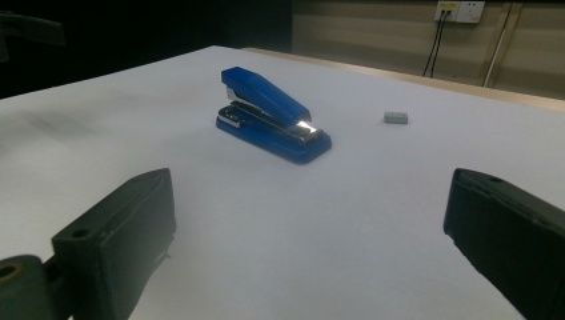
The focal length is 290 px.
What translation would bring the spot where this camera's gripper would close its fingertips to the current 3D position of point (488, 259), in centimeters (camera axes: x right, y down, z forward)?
(4.6, 2.0, -3.6)

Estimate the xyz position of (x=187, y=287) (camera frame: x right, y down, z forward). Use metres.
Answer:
(-0.054, 0.073, 0.164)

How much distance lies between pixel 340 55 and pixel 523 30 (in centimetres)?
79.4

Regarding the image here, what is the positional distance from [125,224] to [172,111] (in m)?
0.337

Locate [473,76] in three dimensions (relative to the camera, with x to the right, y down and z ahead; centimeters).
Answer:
(86.4, -37.3, 129.6)

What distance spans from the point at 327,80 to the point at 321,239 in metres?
0.309

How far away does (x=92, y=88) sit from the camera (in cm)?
46.6

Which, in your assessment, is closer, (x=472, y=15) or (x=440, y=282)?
(x=440, y=282)

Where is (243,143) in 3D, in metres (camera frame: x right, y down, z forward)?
(-0.040, -0.017, 0.297)

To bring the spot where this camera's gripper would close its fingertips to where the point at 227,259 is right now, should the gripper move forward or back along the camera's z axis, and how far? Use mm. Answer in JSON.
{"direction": "forward", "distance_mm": 67}

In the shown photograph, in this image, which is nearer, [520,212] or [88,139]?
[520,212]

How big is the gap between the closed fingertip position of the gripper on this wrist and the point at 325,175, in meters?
0.137

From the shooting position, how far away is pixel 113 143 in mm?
311

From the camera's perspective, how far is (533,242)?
6.3 cm

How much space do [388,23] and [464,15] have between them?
0.318 m

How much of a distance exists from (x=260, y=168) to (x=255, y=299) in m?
0.122

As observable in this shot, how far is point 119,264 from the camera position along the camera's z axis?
0.062 metres

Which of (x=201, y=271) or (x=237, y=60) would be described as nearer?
(x=201, y=271)

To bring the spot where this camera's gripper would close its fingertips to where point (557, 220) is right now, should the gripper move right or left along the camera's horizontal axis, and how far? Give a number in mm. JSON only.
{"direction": "right", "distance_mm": 50}

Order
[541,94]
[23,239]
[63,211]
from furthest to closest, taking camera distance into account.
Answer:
1. [541,94]
2. [63,211]
3. [23,239]

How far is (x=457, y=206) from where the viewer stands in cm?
8.4

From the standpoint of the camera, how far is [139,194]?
73 mm

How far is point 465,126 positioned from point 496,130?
0.090ft

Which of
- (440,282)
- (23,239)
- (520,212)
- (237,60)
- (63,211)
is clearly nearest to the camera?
(520,212)

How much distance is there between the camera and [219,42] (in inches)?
41.26

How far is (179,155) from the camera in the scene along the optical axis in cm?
28.5

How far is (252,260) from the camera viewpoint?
17.8 centimetres
